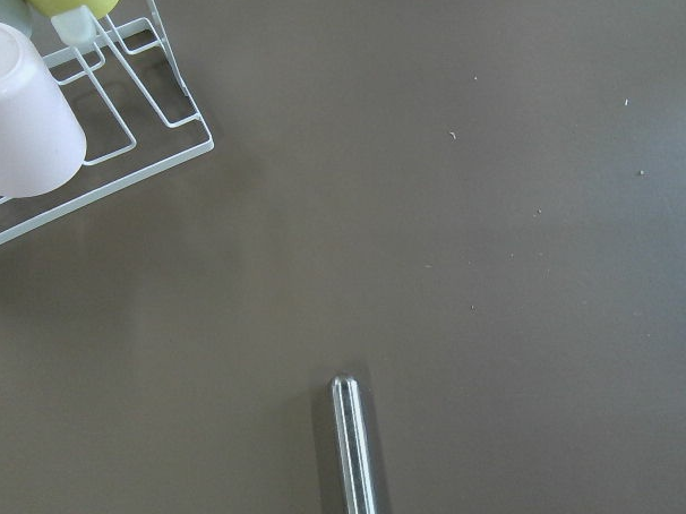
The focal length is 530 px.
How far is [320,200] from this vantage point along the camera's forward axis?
44.8 cm

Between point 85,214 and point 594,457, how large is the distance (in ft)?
1.48

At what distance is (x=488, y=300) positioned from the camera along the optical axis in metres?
0.44

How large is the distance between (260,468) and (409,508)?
11.5 cm

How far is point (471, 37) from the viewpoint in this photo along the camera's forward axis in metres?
0.51

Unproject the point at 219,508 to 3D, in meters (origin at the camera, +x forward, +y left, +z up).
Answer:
(0.380, 0.090, -0.183)

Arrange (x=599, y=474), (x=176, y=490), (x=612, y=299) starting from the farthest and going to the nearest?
1. (x=612, y=299)
2. (x=599, y=474)
3. (x=176, y=490)

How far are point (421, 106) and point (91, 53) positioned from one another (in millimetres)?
294

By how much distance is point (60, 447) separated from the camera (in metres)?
0.38

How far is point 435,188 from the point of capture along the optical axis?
462 mm

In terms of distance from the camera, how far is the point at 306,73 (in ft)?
1.57

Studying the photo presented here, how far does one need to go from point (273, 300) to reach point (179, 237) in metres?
0.09

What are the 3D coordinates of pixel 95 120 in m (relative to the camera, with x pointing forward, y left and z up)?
(0.445, 0.209, 0.115)

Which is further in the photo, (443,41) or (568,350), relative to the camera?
(443,41)

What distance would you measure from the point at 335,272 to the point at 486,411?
163 mm

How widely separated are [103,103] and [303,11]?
199mm

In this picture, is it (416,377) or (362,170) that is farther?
(362,170)

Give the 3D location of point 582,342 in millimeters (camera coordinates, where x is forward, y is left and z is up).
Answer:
(439, -200, -71)

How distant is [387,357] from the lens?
420mm

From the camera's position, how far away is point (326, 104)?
0.47m

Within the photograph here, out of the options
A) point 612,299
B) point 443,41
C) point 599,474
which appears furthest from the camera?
point 443,41

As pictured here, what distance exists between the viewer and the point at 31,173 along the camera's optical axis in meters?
0.33

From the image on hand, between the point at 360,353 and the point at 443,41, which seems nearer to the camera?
the point at 360,353
